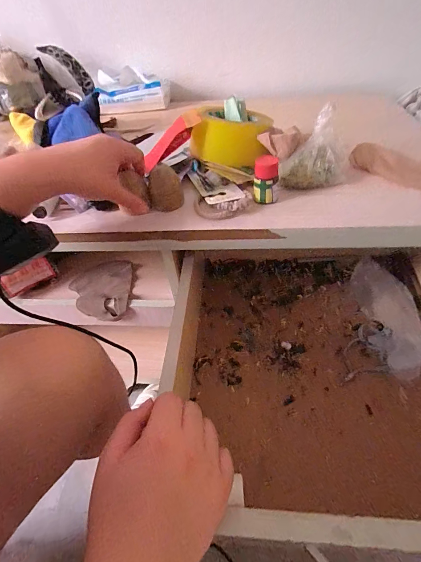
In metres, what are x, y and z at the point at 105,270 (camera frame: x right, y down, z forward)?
(-0.210, -0.022, 0.589)

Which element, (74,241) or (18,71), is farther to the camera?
(18,71)

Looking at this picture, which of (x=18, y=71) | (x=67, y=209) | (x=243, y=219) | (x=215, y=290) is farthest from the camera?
(x=18, y=71)

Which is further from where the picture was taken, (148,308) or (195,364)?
(148,308)

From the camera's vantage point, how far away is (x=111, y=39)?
34.40 inches

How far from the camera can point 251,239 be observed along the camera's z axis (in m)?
0.37

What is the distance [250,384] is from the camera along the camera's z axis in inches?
15.61

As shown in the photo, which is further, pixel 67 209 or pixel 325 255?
pixel 325 255

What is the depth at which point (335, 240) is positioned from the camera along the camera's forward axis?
0.36 meters

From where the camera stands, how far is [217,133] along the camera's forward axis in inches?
16.56

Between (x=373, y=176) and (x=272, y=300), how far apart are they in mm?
234

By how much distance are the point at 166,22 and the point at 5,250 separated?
916 millimetres

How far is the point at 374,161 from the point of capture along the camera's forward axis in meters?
0.41

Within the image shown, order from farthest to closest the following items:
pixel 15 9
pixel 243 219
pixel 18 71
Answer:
pixel 15 9
pixel 18 71
pixel 243 219

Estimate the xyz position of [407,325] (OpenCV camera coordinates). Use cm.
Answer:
(28.1, 6.4, 42.0)

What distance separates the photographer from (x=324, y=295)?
486 millimetres

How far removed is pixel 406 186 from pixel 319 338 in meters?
0.24

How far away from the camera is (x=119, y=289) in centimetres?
55.3

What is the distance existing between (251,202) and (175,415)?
0.28m

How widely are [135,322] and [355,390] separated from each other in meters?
0.37

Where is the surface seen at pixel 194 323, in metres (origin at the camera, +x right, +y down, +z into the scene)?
(-0.026, 0.068, 0.465)

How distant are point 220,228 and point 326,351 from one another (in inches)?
9.28

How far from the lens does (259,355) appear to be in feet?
1.40
